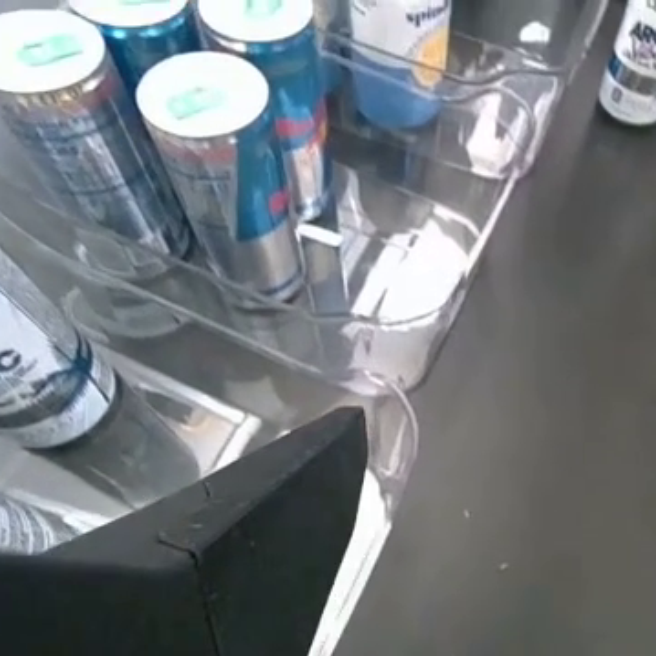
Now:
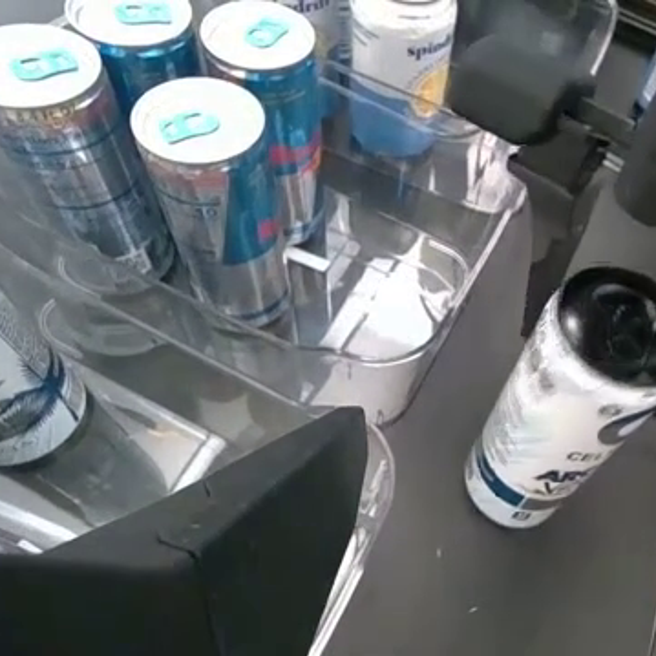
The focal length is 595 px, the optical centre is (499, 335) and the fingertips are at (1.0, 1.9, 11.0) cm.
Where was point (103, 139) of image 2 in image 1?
[112, 122]
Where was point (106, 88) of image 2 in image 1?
[111, 70]
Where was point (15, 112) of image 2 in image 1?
[25, 97]
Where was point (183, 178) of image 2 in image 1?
[192, 152]
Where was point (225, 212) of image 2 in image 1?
[236, 186]
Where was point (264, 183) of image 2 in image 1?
[271, 156]
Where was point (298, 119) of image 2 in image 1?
[302, 93]
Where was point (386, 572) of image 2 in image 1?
[415, 532]
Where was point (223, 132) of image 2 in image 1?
[228, 105]
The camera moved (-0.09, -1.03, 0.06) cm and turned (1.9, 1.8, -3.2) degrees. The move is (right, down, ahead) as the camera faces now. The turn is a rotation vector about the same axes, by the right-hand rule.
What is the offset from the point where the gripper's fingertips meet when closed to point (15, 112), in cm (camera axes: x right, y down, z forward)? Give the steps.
Same point in image 1: (25, 97)
Lens distortion: small
Corrected for the turn = (25, 97) rotated by (-1.9, -1.8, 3.2) degrees = (14, 87)
Disparity in y = 87 − 112 = -25 px
Pixels from centre = 87 − 335 = -248 px
Depth = (focal length × move down − pixels from centre × move ahead) ÷ disparity = (595 × (-1.03) − (-248) × 0.06) ÷ (-25) = (-612.85 − (-14.88)) ÷ (-25) = -597.97 ÷ (-25) = 23.9 cm
Right of the camera ≈ -19.7 cm
Down from the camera ≈ -9.1 cm
From the fingertips = (right, down, depth) − fingertips = (-19.7, -9.1, 23.9) − (1.0, 1.9, 11.0) = (-20.7, -11.0, 12.9) cm
Between the fingers? no
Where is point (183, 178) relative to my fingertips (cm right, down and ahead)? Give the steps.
Same point in image 1: (192, 152)
Lens distortion: small
Corrected for the turn = (192, 152) rotated by (-1.9, -1.8, 3.2) degrees = (182, 153)
Disparity in y = 153 − 178 = -25 px
Pixels from centre = 153 − 335 = -182 px
Depth = (focal length × move down − pixels from centre × move ahead) ÷ disparity = (595 × (-1.03) − (-182) × 0.06) ÷ (-25) = (-612.85 − (-10.92)) ÷ (-25) = -601.93 ÷ (-25) = 24.1 cm
Right of the camera = (x − centre x) × depth ÷ focal length = (183 − 499) × 24.1 ÷ 595 = -12.8 cm
Down from the camera = (y − centre y) × depth ÷ focal length = (178 − 335) × 24.1 ÷ 595 = -6.4 cm
From the fingertips = (right, down, depth) − fingertips = (-12.8, -6.4, 24.1) − (1.0, 1.9, 11.0) = (-13.8, -8.3, 13.1) cm
Between the fingers? no
